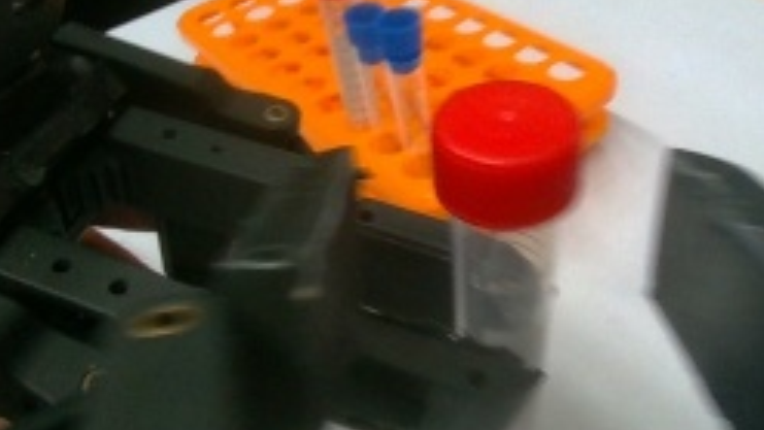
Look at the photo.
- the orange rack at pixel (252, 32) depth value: 15.2 in
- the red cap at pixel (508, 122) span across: 0.6 in
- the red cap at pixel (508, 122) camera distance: 2.8 in
